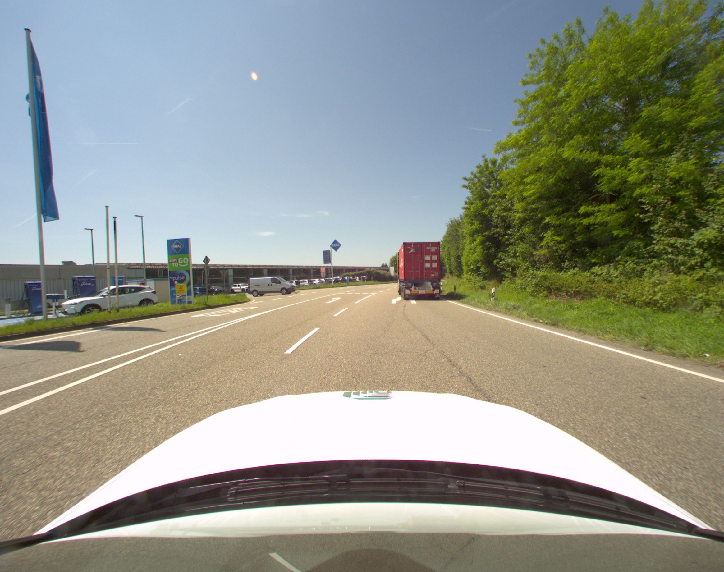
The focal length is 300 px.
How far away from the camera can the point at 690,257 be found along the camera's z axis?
29.5 ft

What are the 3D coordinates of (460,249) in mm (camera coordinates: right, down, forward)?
(12282, -4526, 37366)

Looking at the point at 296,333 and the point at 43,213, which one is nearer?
the point at 296,333

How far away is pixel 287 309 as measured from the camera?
49.7ft

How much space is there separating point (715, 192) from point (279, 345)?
12.9 metres

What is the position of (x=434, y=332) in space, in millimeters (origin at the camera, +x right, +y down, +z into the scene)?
(2010, 1263, 8371)

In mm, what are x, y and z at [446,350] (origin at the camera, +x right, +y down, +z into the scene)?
(1729, 1297, 6171)

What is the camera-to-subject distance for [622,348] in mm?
6235

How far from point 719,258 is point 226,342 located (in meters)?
13.4

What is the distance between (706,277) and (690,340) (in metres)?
4.86

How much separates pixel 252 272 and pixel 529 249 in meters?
51.9

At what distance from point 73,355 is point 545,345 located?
986 centimetres

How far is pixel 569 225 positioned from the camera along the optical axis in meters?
14.4

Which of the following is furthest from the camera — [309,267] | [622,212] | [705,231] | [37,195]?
[309,267]

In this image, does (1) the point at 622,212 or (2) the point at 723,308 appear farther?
(1) the point at 622,212

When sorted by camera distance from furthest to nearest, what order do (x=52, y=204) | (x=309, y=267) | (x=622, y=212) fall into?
(x=309, y=267)
(x=622, y=212)
(x=52, y=204)

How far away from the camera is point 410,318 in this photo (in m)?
11.5

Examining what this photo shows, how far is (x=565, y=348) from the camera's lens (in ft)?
20.8

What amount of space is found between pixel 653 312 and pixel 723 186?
160 inches

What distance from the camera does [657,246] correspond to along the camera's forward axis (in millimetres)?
9614

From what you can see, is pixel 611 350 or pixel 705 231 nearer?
pixel 611 350

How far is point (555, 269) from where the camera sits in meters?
15.5

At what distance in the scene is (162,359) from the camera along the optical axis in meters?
5.75
